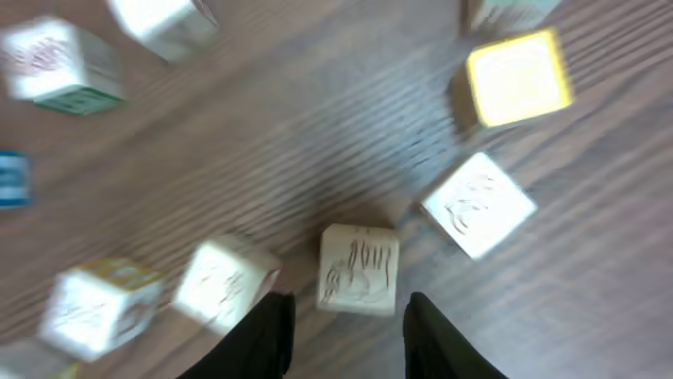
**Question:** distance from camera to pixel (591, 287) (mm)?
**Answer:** 152 mm.

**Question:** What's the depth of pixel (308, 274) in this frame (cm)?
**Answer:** 16.8 cm.

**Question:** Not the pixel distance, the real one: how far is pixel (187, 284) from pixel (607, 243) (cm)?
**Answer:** 18.4 cm.

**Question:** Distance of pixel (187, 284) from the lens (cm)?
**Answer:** 14.4 cm.

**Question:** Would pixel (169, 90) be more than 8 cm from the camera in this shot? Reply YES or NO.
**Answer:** YES.

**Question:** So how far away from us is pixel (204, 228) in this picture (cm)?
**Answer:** 17.4 cm.

